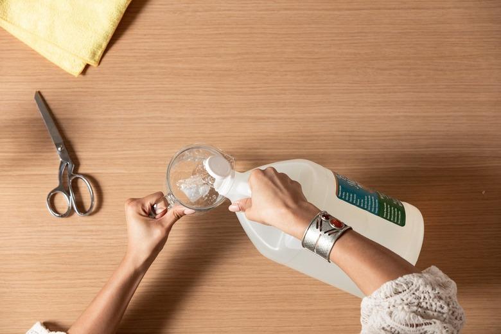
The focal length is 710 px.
how far is the silver cuff bracelet at (323, 234) from the glass measuring cup at (191, 180) in real life
Use meters. Round it. Answer: 0.23
Who's closer to the camera, the scissors or the silver cuff bracelet? Answer: silver cuff bracelet
Please tell me the depth of the glass measuring cup as seen from the camera. Use meters. Round it. Answer: 1.05
What's the distance to the spot at (53, 32) from the camera position, in meters? Round it. Answer: 1.17
distance camera the spot at (364, 29)
Use meters. Round it. Answer: 1.19
what is distance of the spot at (288, 33) to the camera
Use meters. Round it. Answer: 1.18
What's the distance from my viewpoint to the spot at (146, 215), in meters? Round it. Answer: 1.09
